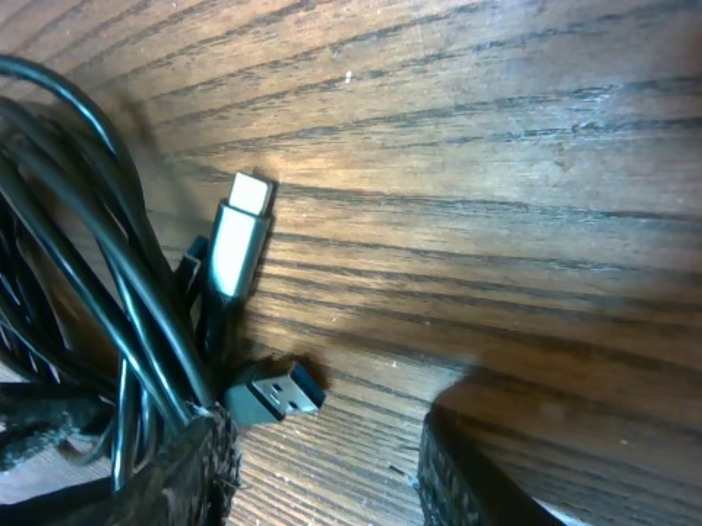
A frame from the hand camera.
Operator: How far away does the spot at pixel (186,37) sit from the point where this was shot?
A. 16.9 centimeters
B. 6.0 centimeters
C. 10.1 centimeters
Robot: C
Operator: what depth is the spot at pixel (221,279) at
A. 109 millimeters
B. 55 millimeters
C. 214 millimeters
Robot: A
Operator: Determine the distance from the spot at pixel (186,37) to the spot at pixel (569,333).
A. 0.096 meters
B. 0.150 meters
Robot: A
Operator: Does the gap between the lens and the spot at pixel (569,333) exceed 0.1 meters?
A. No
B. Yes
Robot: A
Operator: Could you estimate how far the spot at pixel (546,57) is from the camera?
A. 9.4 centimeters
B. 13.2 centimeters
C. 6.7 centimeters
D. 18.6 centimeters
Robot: C
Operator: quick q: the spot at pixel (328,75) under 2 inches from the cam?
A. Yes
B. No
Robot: B
